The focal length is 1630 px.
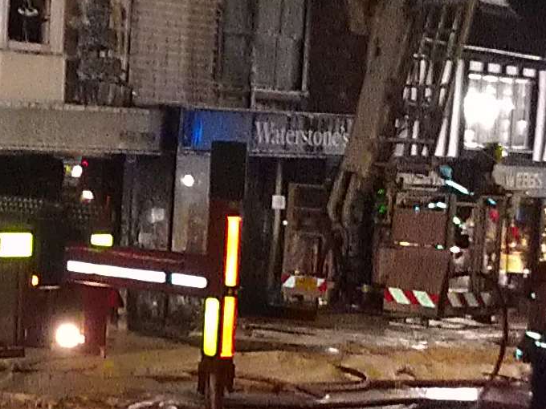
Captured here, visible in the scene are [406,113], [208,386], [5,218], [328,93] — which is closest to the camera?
[208,386]

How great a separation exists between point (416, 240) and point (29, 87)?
6239 millimetres

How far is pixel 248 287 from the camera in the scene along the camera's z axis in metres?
24.0

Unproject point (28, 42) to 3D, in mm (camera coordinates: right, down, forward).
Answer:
(-3162, -2096, 20911)

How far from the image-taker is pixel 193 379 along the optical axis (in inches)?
588

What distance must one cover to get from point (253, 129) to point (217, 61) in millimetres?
1140

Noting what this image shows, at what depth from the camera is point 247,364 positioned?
651 inches

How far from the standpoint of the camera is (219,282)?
9.64 meters

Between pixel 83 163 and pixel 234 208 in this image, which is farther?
pixel 83 163

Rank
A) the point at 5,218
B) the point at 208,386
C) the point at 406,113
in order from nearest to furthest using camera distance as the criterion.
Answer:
the point at 208,386
the point at 5,218
the point at 406,113

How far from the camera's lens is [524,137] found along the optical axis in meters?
30.6

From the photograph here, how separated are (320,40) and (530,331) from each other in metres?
12.8

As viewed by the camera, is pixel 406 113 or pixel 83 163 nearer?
pixel 406 113

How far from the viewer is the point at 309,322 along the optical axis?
21.5 metres

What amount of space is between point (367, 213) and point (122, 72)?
20.6 feet

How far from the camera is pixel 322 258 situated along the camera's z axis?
17292 mm

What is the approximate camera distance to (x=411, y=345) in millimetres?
19386

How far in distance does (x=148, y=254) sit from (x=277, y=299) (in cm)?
1159

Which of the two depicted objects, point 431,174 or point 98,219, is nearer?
point 98,219

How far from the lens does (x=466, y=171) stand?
19087 mm

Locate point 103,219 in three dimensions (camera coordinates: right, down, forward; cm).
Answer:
(-134, 12, 1281)

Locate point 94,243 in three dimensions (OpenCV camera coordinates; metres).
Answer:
(-1.33, 0.29, 12.06)

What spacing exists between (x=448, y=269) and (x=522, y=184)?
1386cm
